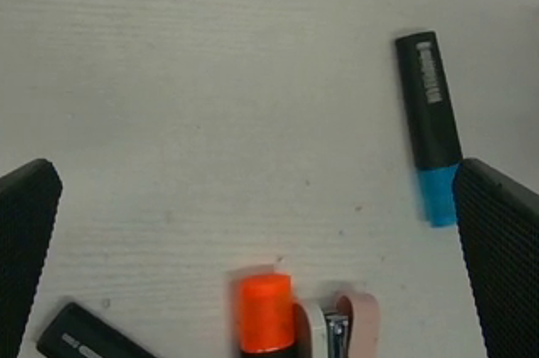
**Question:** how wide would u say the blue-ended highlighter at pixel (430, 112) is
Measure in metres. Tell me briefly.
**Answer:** I'd say 0.026 m.

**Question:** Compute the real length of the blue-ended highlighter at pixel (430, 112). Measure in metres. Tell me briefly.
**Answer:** Probably 0.104 m.

